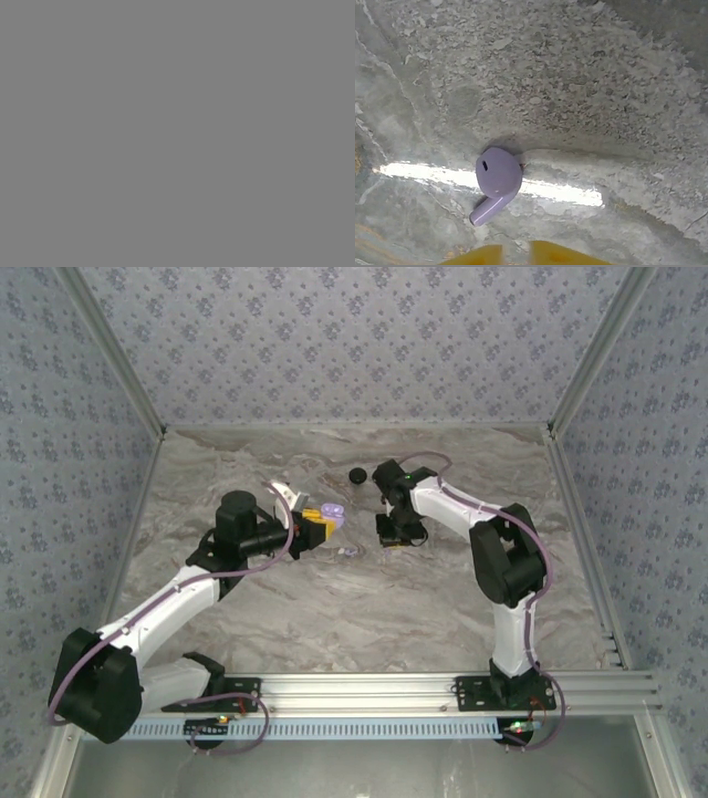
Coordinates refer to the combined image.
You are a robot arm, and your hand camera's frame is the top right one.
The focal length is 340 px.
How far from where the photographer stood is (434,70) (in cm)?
10.7

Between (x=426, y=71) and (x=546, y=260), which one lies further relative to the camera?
(x=426, y=71)

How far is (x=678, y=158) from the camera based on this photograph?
0.112m

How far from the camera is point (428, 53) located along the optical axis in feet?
0.346

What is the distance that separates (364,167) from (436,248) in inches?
1.71

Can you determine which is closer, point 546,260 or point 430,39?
point 546,260

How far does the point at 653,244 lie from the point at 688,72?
6.4cm

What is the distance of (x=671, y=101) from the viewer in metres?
0.105

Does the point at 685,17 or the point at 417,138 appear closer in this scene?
the point at 685,17

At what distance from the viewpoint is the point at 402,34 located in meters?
0.104

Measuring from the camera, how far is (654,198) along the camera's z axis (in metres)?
0.118

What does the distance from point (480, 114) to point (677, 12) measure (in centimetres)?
6.6

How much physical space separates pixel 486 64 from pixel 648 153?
60 millimetres

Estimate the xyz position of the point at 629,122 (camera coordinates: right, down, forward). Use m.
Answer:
(0.031, -0.003, 0.109)

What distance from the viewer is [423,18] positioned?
101mm

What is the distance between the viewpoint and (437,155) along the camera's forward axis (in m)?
0.119

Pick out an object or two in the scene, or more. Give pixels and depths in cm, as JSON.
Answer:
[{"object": "bench", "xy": [624, 52], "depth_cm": 10.0}, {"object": "glossy lavender earbud", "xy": [496, 183], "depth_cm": 11.1}]

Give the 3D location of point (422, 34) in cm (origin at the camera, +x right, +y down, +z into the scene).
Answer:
(-3.4, -3.1, 10.3)
